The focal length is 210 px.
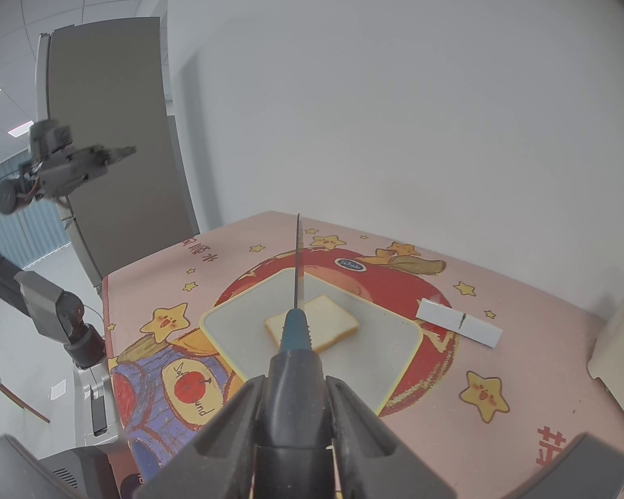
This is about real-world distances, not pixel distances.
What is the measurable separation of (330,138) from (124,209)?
79.7 centimetres

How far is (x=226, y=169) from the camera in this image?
0.876 meters

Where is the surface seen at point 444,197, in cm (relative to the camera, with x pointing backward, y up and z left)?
(-39.2, 11.1, -27.3)

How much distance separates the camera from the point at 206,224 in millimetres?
1253

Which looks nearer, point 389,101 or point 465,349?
point 465,349

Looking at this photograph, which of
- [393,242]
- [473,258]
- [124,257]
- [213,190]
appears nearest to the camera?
[473,258]

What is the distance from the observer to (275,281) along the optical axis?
34.9 centimetres

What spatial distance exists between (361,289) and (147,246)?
35.09 inches

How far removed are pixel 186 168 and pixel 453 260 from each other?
57.34 inches

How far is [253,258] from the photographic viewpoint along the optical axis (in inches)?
17.20

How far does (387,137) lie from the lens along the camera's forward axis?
1.400 ft

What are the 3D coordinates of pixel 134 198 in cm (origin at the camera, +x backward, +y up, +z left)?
(-66.1, 22.3, 69.6)

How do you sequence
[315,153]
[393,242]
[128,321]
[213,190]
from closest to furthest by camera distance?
1. [128,321]
2. [393,242]
3. [315,153]
4. [213,190]

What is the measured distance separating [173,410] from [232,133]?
0.903 metres

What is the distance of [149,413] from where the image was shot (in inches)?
5.45

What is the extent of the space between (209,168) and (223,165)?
0.161m

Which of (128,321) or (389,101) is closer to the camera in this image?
(128,321)

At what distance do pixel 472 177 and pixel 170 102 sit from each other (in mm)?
1617

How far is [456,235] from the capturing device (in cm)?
39.8

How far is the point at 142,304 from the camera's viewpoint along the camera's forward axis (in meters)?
0.298

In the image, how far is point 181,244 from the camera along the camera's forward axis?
532 millimetres

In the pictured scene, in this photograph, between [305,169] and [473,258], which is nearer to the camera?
[473,258]

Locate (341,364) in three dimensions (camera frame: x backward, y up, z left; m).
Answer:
(-0.203, -0.123, -0.033)
